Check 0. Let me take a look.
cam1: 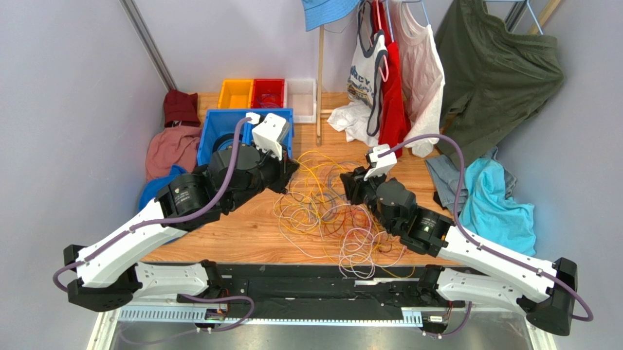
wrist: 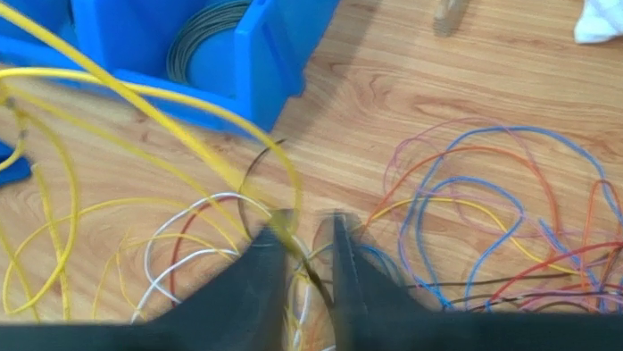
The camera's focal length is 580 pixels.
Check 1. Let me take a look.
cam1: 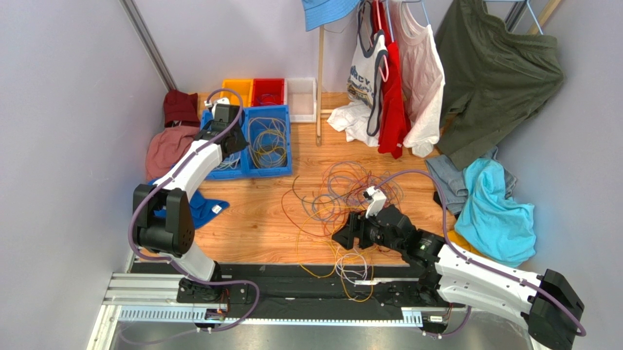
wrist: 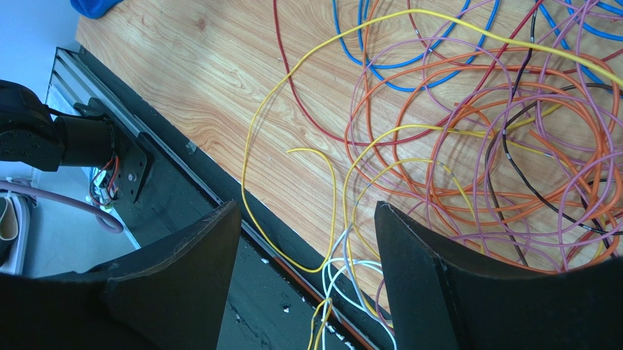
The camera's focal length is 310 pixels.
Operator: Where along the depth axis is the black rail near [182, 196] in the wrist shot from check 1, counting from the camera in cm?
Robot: 34.7 centimeters
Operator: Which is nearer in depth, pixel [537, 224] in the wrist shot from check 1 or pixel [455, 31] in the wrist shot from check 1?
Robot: pixel [537, 224] in the wrist shot from check 1
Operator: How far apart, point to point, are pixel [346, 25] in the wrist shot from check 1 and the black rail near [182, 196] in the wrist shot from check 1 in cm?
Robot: 24.4 centimeters
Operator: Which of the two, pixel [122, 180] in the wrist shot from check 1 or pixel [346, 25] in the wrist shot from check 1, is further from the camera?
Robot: pixel [122, 180] in the wrist shot from check 1
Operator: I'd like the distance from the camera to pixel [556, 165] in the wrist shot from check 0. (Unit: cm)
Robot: 41.2 centimeters
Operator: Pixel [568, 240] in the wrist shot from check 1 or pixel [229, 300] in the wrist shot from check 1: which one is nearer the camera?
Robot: pixel [568, 240] in the wrist shot from check 1
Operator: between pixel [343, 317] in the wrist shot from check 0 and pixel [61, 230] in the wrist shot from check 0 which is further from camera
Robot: pixel [61, 230] in the wrist shot from check 0
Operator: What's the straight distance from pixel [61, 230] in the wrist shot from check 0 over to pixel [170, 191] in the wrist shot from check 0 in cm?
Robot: 9.8 centimeters
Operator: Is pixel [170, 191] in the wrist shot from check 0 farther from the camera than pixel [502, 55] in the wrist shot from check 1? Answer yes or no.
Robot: yes
